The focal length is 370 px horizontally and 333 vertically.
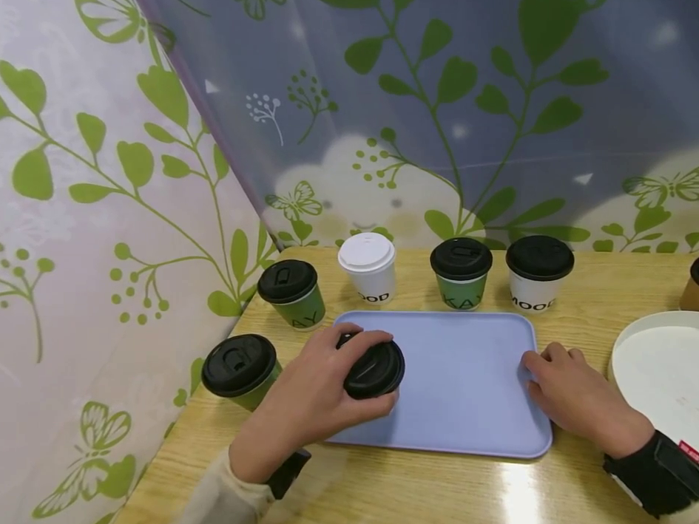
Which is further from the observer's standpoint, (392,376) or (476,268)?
(476,268)

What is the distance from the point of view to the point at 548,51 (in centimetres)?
41.6

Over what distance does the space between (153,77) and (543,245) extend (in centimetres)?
56.8

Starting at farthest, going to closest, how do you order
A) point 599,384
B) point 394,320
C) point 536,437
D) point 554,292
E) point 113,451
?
1. point 394,320
2. point 554,292
3. point 113,451
4. point 536,437
5. point 599,384

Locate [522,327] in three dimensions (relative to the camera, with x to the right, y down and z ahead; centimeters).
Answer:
(25.6, 10.9, 52.6)

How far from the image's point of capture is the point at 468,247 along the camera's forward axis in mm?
503

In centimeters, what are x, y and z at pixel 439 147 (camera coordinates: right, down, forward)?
(13.3, -18.8, 53.9)

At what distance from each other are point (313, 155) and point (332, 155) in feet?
0.109

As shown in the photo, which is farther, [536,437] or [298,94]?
[298,94]

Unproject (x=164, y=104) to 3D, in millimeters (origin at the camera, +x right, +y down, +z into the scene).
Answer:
(-246, -235, 536)

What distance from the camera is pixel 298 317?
58.6cm

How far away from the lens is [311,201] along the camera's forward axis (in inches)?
27.70

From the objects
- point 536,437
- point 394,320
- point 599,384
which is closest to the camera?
point 599,384

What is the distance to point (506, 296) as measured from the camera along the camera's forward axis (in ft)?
1.893

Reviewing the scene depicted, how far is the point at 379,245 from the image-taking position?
56.8 centimetres

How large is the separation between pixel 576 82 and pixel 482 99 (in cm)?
11.3

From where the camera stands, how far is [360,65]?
48.7 cm

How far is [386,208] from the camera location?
67.6 centimetres

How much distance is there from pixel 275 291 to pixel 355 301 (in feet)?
0.496

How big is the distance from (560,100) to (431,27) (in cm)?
18.9

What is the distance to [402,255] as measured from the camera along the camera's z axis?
0.692 meters

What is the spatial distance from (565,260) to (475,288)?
13.2cm

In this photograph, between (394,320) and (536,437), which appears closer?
(536,437)
